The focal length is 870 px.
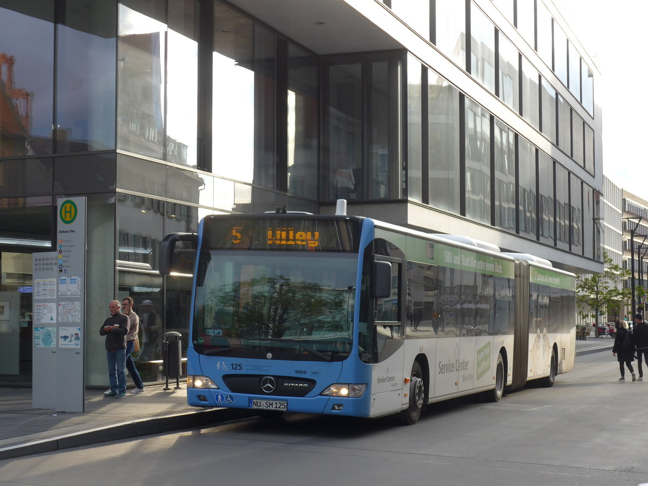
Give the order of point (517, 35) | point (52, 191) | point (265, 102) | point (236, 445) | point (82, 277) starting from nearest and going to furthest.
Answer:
point (236, 445) < point (82, 277) < point (52, 191) < point (265, 102) < point (517, 35)

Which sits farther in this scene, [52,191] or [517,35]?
[517,35]

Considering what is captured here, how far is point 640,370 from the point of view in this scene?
2431cm

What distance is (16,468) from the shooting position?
28.8ft

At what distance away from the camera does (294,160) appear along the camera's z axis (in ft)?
80.8

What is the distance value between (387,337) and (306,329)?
1.20m

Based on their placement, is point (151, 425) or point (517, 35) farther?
point (517, 35)

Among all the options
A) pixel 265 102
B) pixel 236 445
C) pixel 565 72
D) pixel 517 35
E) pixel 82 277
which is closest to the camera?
pixel 236 445

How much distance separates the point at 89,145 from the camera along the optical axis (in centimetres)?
1708

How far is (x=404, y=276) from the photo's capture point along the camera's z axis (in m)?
12.5

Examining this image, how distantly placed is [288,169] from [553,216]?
23075 millimetres

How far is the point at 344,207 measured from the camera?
41.3 feet

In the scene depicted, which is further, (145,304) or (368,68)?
(368,68)

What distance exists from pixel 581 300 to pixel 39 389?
198 feet

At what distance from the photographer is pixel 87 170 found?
669 inches

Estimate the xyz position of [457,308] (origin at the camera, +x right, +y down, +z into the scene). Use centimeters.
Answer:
(228, 112, 1488)

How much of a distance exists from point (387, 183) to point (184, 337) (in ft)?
29.8

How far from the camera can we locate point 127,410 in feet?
42.4

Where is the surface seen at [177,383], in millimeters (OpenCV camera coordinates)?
(-2791, 2677, 16625)

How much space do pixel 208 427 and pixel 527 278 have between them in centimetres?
1018

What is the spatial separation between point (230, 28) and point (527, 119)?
71.1 feet

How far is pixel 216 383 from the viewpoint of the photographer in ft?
37.5

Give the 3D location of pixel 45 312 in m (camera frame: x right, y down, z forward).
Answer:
(-4.16, 1.04, 13.01)
